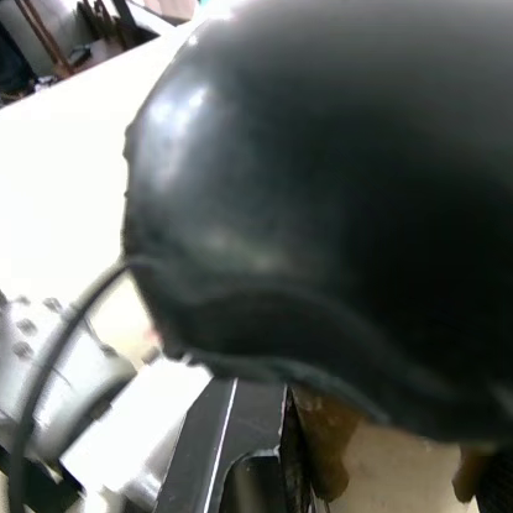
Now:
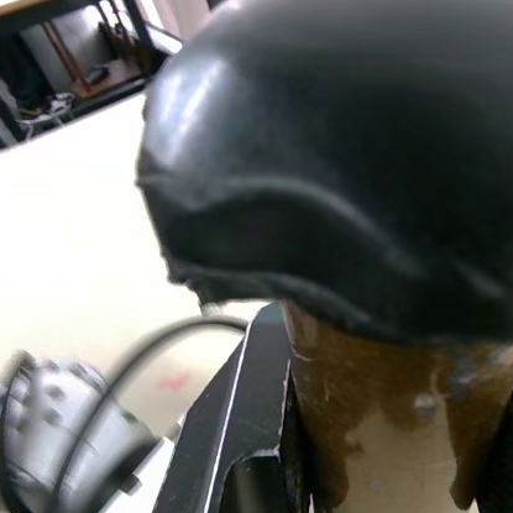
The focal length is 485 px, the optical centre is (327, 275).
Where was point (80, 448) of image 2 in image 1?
[52, 379]
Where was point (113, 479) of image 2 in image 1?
[89, 412]
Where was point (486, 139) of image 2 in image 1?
moved
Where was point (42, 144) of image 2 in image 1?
[18, 109]
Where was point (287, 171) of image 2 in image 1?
moved
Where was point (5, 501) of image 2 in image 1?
out of view
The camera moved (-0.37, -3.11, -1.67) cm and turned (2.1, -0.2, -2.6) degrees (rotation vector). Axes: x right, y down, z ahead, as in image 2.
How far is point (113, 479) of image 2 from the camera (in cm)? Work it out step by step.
Same point in image 1: (89, 412)
Lens distortion: small
Without the rotation = (89, 412) rotated by (-2.1, 0.2, 2.6) degrees = (82, 420)
Disparity in y = 420 − 479 = -59 px
Pixels from centre = 420 − 275 = 145 px
Depth = (focal length × move down − pixels from centre × move ahead) / disparity = (485 × (-3.11) − 145 × (-1.67)) / (-59) = (-1508.35 − (-242.15)) / (-59) = -1266.2 / (-59) = 21.5 cm
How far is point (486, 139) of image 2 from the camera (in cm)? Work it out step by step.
Same point in image 1: it moved, so can't triangulate
Depth ≈ 4.6 cm
